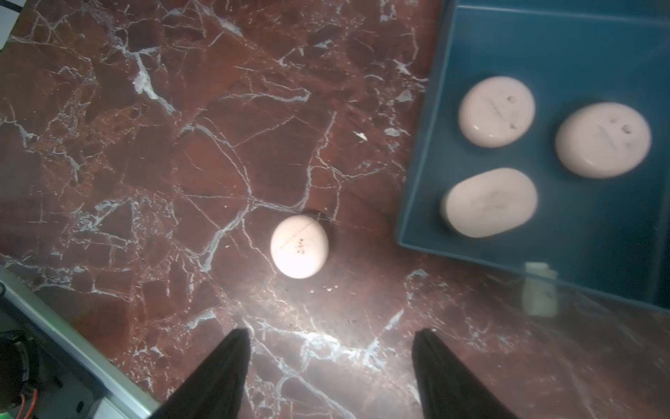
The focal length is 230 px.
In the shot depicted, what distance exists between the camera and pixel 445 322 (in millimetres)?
188

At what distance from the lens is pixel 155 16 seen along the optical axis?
0.27 m

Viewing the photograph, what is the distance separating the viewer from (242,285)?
220mm

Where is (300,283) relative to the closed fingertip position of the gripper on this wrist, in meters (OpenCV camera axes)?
(-0.026, 0.014, 0.116)

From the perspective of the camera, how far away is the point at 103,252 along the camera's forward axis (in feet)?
0.82

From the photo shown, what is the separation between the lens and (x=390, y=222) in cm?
20.3

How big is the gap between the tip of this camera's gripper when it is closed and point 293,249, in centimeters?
10.4

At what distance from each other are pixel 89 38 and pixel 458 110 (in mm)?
418

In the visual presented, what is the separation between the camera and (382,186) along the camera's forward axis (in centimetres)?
20.7

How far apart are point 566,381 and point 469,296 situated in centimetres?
8.2

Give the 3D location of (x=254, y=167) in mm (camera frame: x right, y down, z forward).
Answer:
(-72, -35, 228)

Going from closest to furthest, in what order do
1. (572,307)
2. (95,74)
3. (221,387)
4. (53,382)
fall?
(221,387) < (572,307) < (53,382) < (95,74)

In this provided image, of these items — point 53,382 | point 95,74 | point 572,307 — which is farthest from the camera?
point 95,74

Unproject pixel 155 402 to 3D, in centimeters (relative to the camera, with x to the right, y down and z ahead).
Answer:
(-16.6, 17.5, 22.4)

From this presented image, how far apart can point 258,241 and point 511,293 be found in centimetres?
21.4

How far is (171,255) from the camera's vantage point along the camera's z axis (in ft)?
0.77

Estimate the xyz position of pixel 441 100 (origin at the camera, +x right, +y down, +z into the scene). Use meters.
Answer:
(0.096, -0.084, 0.200)

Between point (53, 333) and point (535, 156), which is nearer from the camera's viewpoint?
point (535, 156)

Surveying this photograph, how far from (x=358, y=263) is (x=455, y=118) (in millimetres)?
141

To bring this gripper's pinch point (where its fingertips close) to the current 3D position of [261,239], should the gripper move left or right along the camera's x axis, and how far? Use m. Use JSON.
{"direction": "left", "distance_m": 0.064}

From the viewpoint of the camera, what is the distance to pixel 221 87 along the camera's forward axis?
0.24 meters

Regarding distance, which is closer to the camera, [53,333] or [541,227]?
[541,227]

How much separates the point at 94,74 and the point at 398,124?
34.9cm

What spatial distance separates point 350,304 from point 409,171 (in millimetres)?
118

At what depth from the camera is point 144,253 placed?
0.24 meters

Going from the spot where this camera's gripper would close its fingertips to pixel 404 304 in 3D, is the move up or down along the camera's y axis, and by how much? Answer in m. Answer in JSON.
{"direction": "down", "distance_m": 0.025}

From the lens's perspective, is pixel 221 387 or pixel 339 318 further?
pixel 339 318
